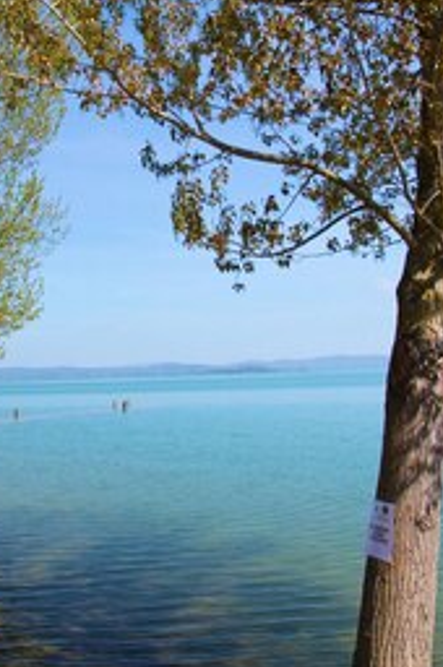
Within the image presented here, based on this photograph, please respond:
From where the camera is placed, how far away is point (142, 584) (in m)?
18.3

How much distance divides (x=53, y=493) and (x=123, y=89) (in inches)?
964

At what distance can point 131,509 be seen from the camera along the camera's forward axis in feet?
91.8

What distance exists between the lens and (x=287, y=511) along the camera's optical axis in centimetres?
2723

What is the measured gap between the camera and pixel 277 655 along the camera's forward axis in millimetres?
14039

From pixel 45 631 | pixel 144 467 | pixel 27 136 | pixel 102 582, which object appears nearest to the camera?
pixel 45 631

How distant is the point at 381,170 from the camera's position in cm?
876

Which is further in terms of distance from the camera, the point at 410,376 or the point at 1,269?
the point at 1,269

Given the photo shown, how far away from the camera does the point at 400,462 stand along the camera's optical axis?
8.56 m

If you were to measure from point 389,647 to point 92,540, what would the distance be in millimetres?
15056

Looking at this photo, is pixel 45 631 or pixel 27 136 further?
pixel 27 136

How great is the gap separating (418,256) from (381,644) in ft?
10.9

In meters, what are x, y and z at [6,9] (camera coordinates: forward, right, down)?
(8.48, -1.97, -2.99)

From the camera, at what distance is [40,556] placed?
68.6 ft

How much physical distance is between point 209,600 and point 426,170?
10574 millimetres

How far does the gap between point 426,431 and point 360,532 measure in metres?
15.8

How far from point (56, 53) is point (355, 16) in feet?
8.90

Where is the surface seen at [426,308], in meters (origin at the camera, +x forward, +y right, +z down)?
(8.48, 1.74, -0.23)

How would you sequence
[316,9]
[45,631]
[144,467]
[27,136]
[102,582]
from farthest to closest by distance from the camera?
[144,467]
[27,136]
[102,582]
[45,631]
[316,9]

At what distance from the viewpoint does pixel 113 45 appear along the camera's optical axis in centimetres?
849

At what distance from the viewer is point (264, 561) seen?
67.6ft

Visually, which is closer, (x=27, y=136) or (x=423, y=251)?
(x=423, y=251)

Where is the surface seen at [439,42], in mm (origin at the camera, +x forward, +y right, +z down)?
(7851, 1764, -2378)
